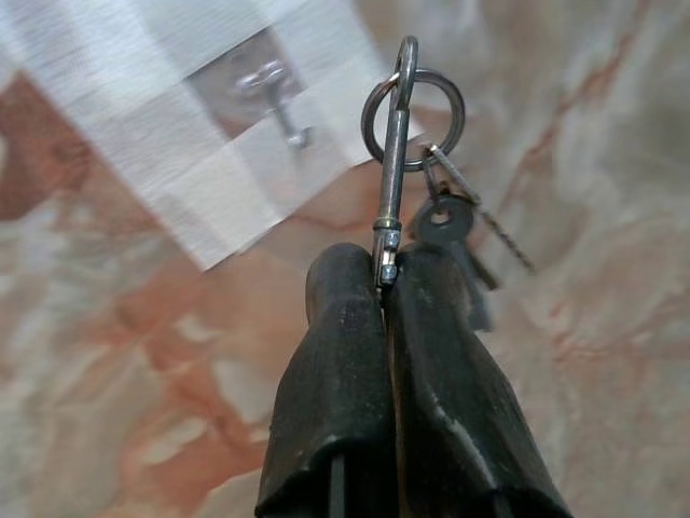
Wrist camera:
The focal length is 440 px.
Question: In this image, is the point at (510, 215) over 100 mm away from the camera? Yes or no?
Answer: Yes

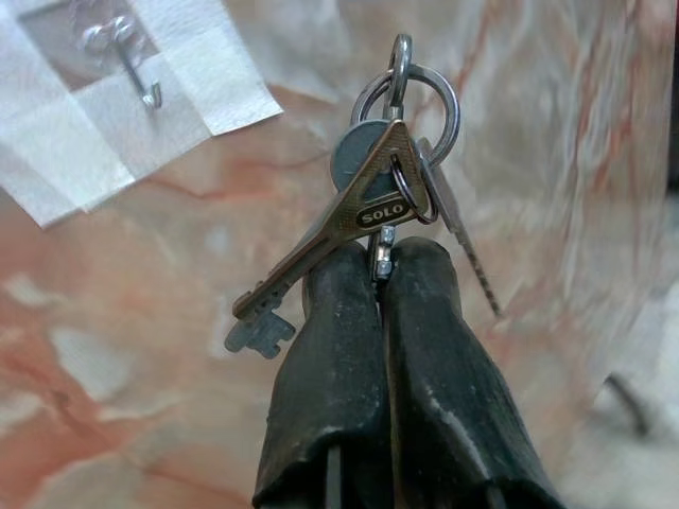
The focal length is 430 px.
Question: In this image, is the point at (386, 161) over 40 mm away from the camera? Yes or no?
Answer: Yes

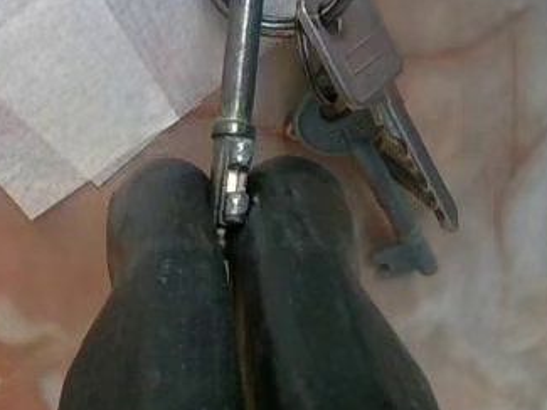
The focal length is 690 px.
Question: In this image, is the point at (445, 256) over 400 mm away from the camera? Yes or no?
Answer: No

